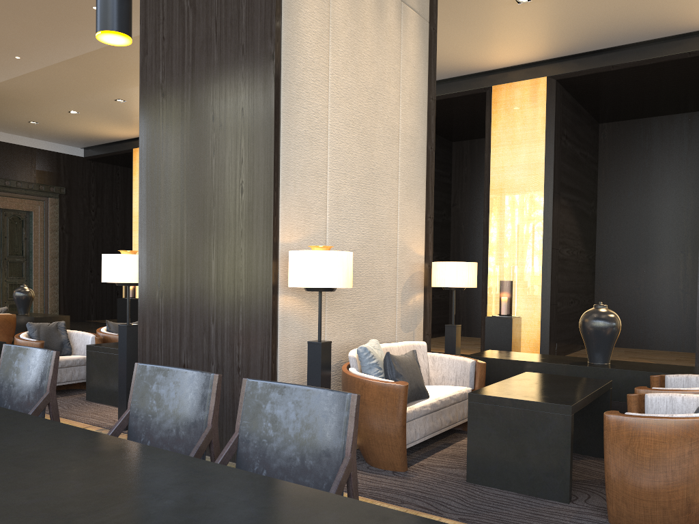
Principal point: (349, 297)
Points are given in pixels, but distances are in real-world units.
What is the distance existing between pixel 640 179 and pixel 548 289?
3.57 metres

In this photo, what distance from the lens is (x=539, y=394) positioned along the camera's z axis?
3.47 m

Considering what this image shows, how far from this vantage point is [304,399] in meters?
1.91

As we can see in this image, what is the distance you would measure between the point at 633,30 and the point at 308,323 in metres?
6.47

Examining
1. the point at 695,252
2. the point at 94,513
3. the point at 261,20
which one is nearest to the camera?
the point at 94,513

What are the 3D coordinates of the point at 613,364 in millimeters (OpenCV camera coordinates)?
(2104, 528, 4819)

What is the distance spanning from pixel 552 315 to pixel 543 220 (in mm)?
1427

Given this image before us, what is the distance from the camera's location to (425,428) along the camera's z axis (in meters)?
3.99

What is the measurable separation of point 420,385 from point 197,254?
171cm

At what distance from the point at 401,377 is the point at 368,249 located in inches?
42.9

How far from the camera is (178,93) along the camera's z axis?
403 centimetres

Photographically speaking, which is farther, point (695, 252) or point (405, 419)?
point (695, 252)

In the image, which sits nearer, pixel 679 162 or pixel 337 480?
pixel 337 480

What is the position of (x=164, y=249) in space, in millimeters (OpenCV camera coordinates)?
(-1268, -331, 4133)

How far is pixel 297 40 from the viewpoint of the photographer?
3755mm

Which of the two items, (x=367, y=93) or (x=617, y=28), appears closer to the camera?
(x=367, y=93)

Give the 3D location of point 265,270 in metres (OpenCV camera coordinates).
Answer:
(-0.50, -0.16, 3.61)

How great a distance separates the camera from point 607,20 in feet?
24.3

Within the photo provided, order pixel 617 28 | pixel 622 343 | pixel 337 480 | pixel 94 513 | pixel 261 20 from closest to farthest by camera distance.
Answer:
pixel 94 513
pixel 337 480
pixel 261 20
pixel 617 28
pixel 622 343

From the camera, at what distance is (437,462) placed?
3842 mm

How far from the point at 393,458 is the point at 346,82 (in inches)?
100

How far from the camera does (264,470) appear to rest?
192cm

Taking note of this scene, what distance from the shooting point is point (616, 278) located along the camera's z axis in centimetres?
1107
